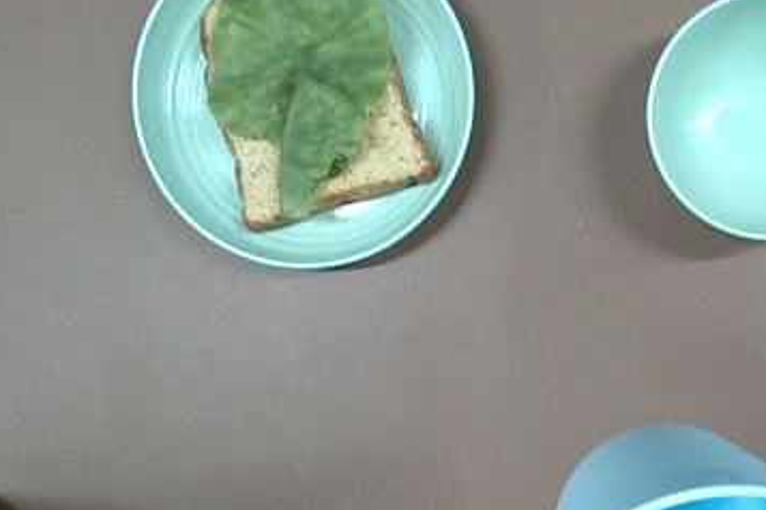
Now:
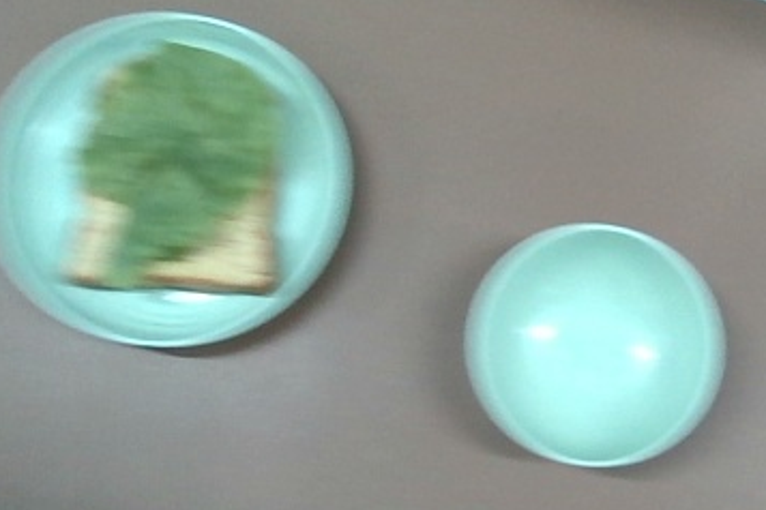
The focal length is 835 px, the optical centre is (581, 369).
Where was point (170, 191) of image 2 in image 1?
[313, 108]
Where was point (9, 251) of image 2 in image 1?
[189, 220]
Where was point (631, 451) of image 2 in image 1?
out of view
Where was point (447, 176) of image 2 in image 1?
[556, 2]
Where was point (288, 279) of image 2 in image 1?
[443, 158]
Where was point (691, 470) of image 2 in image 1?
out of view
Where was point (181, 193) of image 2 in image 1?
[323, 107]
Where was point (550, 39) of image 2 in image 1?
out of view
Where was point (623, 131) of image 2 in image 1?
out of view
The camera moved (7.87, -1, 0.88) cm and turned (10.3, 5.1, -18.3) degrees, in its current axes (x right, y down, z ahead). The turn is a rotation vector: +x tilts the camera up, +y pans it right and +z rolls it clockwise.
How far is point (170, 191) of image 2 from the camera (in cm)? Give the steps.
Same point in image 1: (313, 108)
Lens distortion: small
Corrected for the turn = (313, 108) rotated by (-10.3, -5.1, 18.3) degrees = (316, 178)
Parallax in x = 316 - 170 = 146 px
Pixels from centre = 316 - 581 = -265 px
Depth = (focal length * move right - pixels from centre * move ahead) / parallax = (835 * 7.87 - (-265) * 0.88) / 146 = (6571.45 - (-233.2)) / 146 = 6804.65 / 146 = 46.6 cm
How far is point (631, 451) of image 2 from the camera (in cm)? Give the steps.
Same point in image 1: out of view, so can't triangulate
Estimated depth ~ 46.3 cm
